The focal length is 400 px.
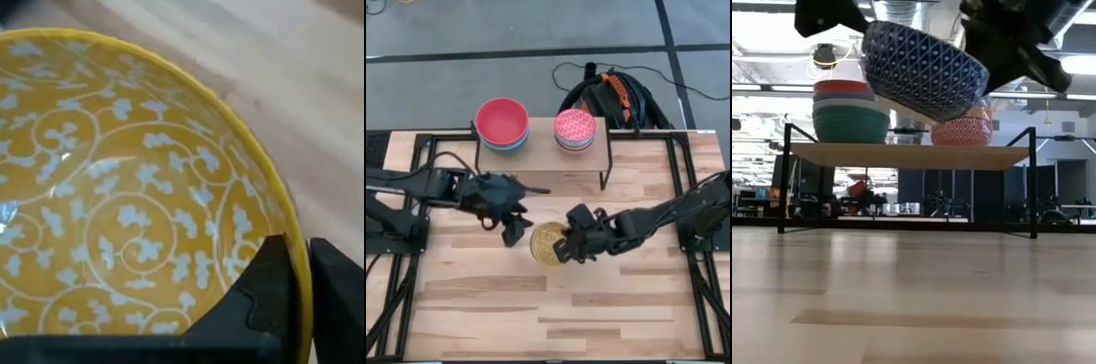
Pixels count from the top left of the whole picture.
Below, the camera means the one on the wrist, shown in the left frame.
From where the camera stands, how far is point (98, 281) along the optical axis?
14.4 cm

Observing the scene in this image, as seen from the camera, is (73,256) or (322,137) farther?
(322,137)

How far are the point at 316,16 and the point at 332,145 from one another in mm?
117

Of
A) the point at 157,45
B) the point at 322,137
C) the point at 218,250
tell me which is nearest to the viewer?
the point at 218,250

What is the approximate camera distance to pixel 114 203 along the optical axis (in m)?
0.143

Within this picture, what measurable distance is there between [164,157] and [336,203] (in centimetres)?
15.7

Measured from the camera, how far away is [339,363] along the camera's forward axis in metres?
0.075

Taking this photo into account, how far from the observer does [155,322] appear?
0.476 feet

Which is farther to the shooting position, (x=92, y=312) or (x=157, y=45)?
(x=157, y=45)

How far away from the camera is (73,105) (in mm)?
136

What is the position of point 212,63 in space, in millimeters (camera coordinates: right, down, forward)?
(27, -98, 338)

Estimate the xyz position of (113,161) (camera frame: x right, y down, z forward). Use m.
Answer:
(-0.022, -0.007, 0.144)

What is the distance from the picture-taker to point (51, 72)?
0.409 feet

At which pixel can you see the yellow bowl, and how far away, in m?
(71,234), 0.144 m

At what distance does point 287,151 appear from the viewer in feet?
0.923

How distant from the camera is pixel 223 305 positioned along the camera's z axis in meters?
0.068

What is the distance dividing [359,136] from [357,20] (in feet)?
0.329

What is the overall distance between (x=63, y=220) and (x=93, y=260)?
0.055 ft
